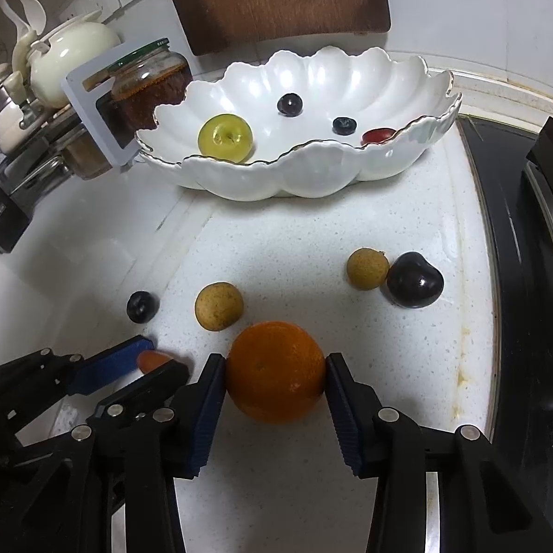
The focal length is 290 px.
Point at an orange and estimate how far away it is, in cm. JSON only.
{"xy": [274, 363], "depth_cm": 10.6}
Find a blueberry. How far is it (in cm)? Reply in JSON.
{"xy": [289, 104], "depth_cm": 26.6}
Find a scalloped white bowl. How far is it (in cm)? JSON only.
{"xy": [297, 157], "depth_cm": 12.7}
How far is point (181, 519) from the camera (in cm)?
10.4
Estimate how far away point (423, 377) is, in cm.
11.9
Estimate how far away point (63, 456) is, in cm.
5.1
